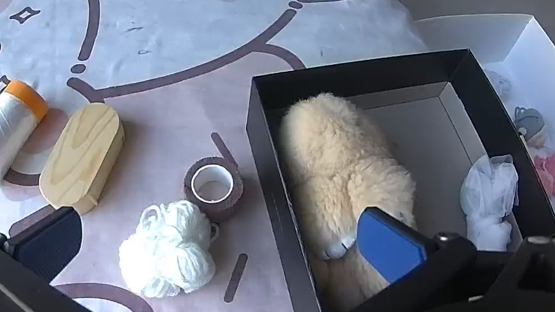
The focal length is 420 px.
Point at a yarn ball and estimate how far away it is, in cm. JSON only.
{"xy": [167, 251], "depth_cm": 25.0}
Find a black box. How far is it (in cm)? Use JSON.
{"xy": [495, 108], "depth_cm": 28.9}
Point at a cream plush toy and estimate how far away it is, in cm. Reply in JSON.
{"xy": [344, 159], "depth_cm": 25.2}
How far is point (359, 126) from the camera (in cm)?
26.4
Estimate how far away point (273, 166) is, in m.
0.27
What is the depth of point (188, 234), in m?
0.26
